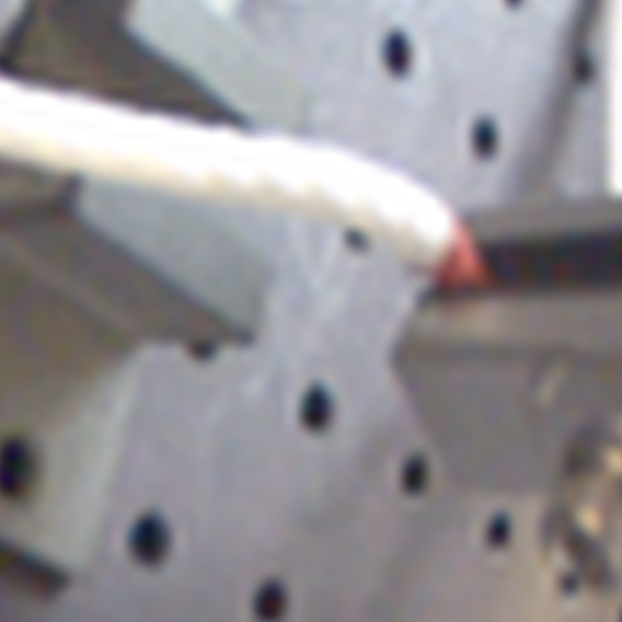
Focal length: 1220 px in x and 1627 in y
<question>how far away is the spot at (40,489) from the camera in this shot
Measure in metres. Return JSON.</question>
<answer>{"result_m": 0.157}</answer>
<question>how much further back is the spot at (282,512) compared to the grey fixture at (97,259)
Measure in metres. Return JSON.</question>
<answer>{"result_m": 0.045}</answer>
<question>Could you tell me how far apart the spot at (74,143) and the grey fixture at (97,259) really are? Measure in metres. Return JSON.</question>
<answer>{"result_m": 0.020}</answer>
<question>Which is nearer to us in this shot, the spot at (512,524) or the spot at (74,143)? Return JSON.</question>
<answer>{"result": "spot at (74,143)"}</answer>
<question>For this image, determine the depth of the spot at (40,397). Measure in metres. Return JSON.</question>
<answer>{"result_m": 0.157}</answer>
